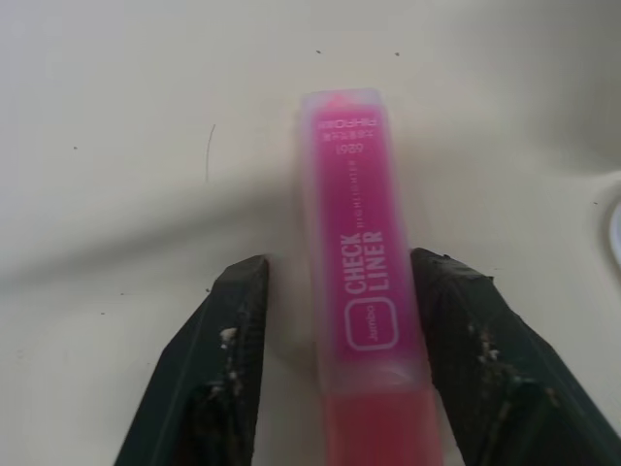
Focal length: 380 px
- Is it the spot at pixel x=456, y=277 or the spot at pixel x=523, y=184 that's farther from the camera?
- The spot at pixel x=523, y=184 is the more distant one.
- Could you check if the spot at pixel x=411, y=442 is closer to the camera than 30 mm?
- No.
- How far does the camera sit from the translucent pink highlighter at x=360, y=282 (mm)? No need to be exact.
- 86 mm or so.
